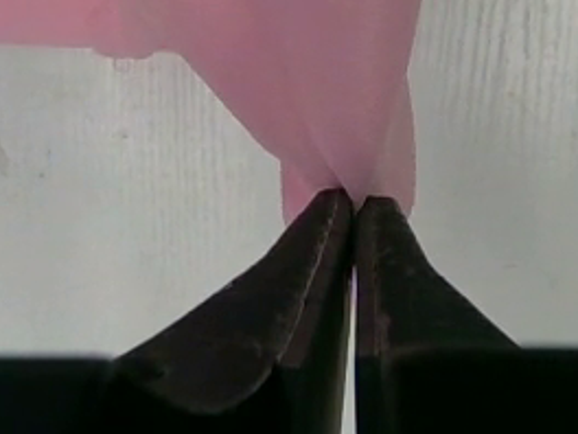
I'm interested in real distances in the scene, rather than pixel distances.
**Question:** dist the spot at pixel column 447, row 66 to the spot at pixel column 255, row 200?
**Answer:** about 0.083 metres

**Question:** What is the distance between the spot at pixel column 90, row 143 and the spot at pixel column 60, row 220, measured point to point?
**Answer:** about 0.031 metres

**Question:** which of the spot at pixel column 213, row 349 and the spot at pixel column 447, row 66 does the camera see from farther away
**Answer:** the spot at pixel column 447, row 66

